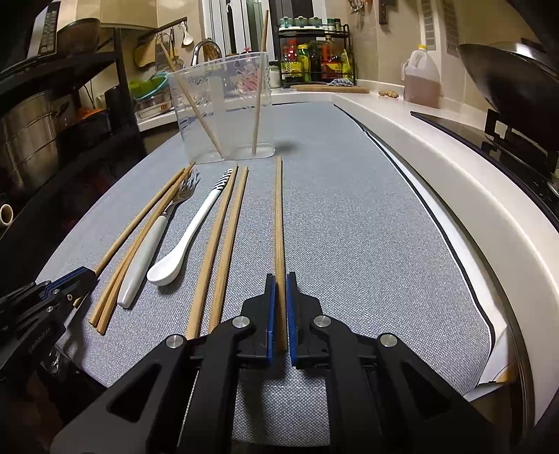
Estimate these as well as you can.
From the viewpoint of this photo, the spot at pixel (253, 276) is 138 mm away.
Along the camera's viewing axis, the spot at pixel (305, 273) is 136 mm out.
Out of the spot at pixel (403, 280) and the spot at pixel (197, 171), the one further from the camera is the spot at pixel (197, 171).
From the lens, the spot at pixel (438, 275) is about 117 mm away.
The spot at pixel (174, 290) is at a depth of 131 mm.
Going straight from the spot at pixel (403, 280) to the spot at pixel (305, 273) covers 67 mm.
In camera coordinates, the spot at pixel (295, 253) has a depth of 150 mm.
